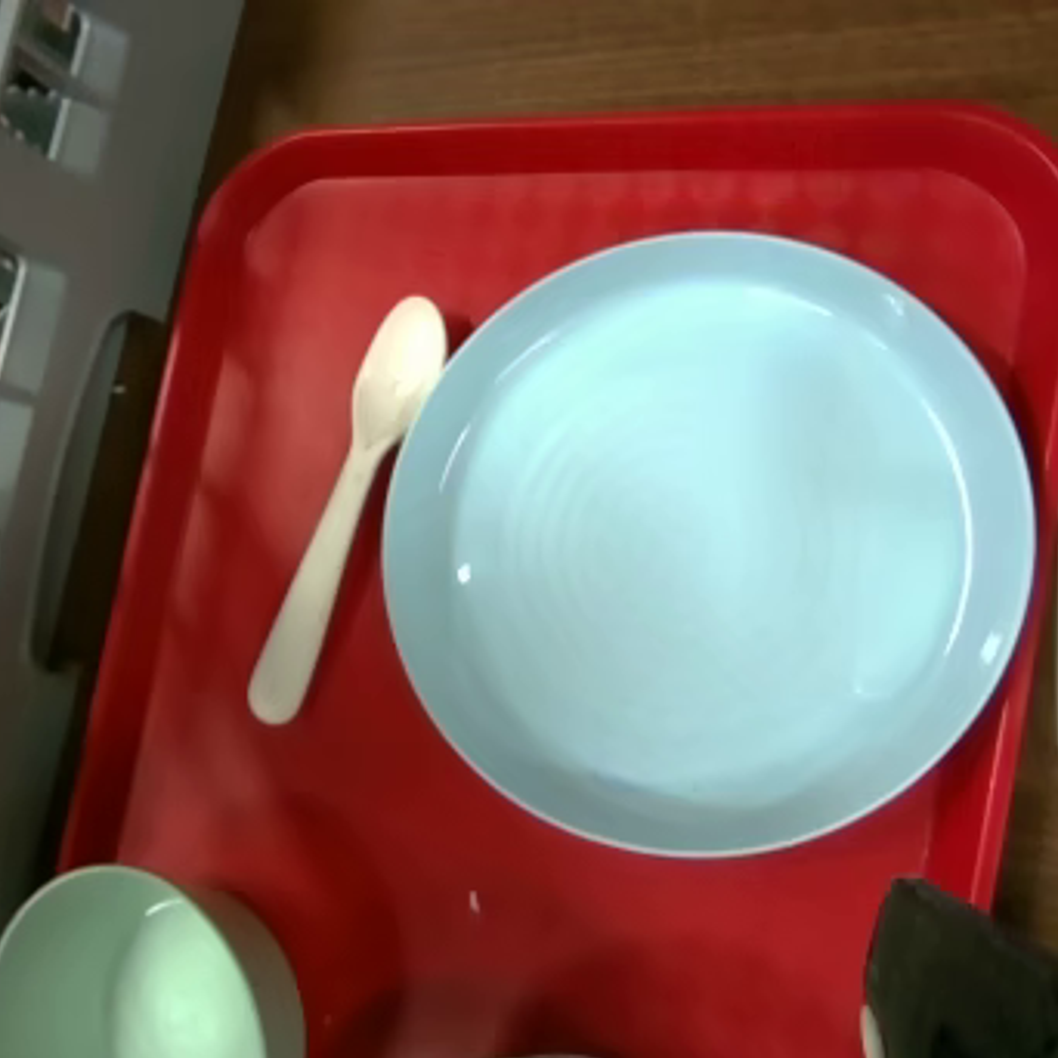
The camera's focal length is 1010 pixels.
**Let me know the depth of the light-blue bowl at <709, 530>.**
It's roughly 0.301 meters from the lens.

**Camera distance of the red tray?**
It's 0.320 meters away.

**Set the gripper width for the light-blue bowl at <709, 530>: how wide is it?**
That'd be about 0.184 meters.

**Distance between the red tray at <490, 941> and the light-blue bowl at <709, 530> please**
Roughly 0.147 meters in a straight line.

